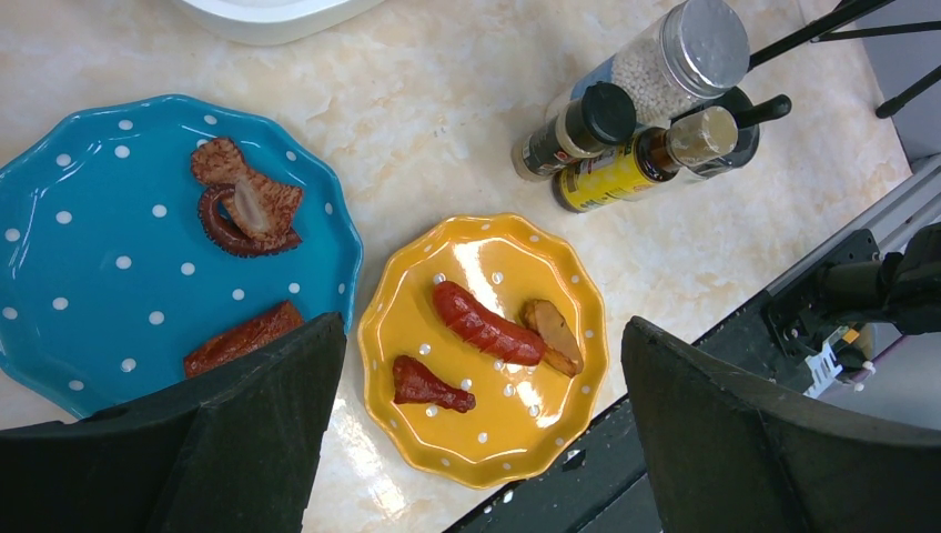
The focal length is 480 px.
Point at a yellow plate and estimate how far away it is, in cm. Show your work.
Location: (488, 446)
Opposite edges: (473, 217), (493, 484)
Size in the image = sqrt((493 - 473)^2 + (484 - 217)^2) = 268 px
Physical size: about 19.2 cm
Distance = focal length * physical size / size in the image = 480 * 19.2 / 268 = 34.4 cm
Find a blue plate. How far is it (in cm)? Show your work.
Location: (122, 289)
Opposite edges: (115, 106), (195, 348)
Size in the image = sqrt((195 - 115)^2 + (348 - 106)^2) = 255 px
Physical size: about 14.6 cm
Distance = focal length * physical size / size in the image = 480 * 14.6 / 255 = 27.5 cm
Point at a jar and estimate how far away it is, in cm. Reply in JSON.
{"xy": [680, 63], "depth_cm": 27.3}
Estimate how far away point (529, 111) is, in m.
0.400
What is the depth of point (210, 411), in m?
0.077
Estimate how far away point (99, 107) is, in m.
0.287
